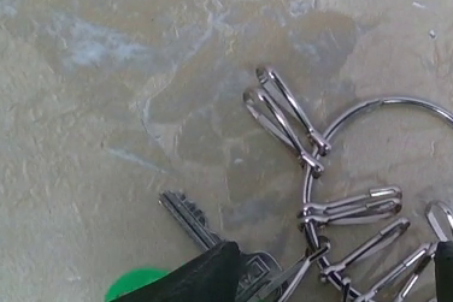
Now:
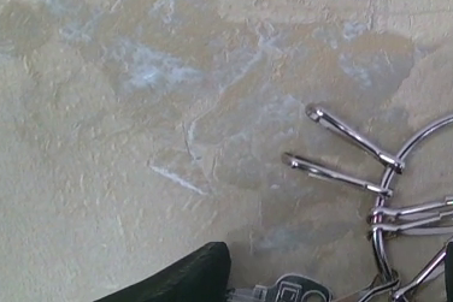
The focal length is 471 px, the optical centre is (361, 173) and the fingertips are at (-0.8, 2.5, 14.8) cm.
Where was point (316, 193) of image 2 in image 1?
[278, 164]
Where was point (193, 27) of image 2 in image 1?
[136, 1]
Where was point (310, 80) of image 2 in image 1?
[263, 56]
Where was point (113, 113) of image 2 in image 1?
[55, 94]
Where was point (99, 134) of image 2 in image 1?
[40, 116]
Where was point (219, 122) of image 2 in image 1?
[176, 99]
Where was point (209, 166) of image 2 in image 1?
[169, 145]
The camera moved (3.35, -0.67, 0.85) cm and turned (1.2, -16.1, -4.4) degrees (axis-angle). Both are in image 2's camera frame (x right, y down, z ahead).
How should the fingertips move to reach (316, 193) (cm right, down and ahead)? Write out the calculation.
Match in image 1: (278, 164)
Lens distortion: small
With the camera's turn undone = (278, 164) rotated by (-1.2, 16.1, 4.4) degrees = (412, 173)
Parallax in x = 412 − 316 = 96 px
Pixels from centre = 412 − 361 = 51 px
Depth = (focal length × move right − pixels from centre × move ahead) / parallax = (471 × 3.35 − 51 × 0.85) / 96 = (1577.85 − 43.35) / 96 = 1534.5 / 96 = 16.0 cm
Right of the camera = (x − centre x) × depth / focal length = (316 − 361) × 16.0 / 471 = -1.5 cm
Down from the camera = (y − centre y) × depth / focal length = (193 − 173) × 16.0 / 471 = 0.7 cm
Offset = (right, down, depth) − fingertips = (-1.5, 0.7, 16.0) − (-0.8, 2.5, 14.8) = (-0.7, -1.8, 1.2) cm
Between the fingers? no
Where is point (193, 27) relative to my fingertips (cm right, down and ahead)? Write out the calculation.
Match in image 1: (136, 1)
Lens distortion: small
With the camera's turn undone = (136, 1) rotated by (-1.2, 16.1, 4.4) degrees = (295, 15)
Parallax in x = 295 − 193 = 102 px
Pixels from centre = 295 − 361 = -66 px
Depth = (focal length × move right − pixels from centre × move ahead) / parallax = (471 × 3.35 − (-66) × 0.85) / 102 = (1577.85 − (-56.1)) / 102 = 1633.95 / 102 = 16.0 cm
Right of the camera = (x − centre x) × depth / focal length = (193 − 361) × 16.0 / 471 = -5.7 cm
Down from the camera = (y − centre y) × depth / focal length = (27 − 173) × 16.0 / 471 = -5.0 cm
Offset = (right, down, depth) − fingertips = (-5.7, -5.0, 16.0) − (-0.8, 2.5, 14.8) = (-4.9, -7.5, 1.2) cm
Between the fingers? no
